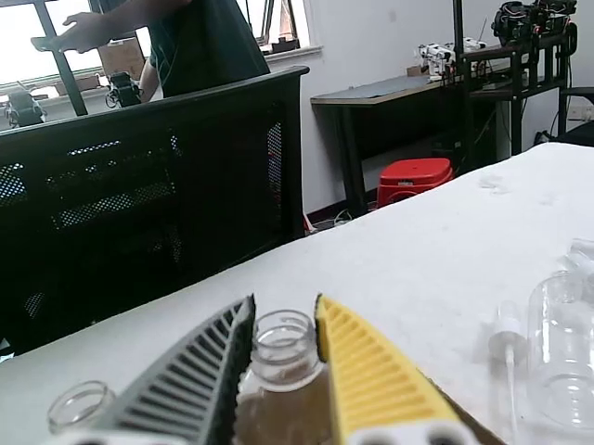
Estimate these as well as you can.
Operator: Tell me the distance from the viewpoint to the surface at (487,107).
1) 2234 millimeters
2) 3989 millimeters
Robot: 1) 2234 millimeters
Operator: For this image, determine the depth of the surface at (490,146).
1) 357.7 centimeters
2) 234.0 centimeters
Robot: 2) 234.0 centimeters
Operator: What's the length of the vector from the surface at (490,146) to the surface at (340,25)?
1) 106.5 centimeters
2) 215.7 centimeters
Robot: 1) 106.5 centimeters
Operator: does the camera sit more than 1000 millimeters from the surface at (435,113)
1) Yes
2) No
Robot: 1) Yes
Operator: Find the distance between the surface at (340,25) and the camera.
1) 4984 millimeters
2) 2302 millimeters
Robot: 2) 2302 millimeters
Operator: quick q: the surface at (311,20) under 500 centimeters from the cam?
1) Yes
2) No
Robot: 1) Yes
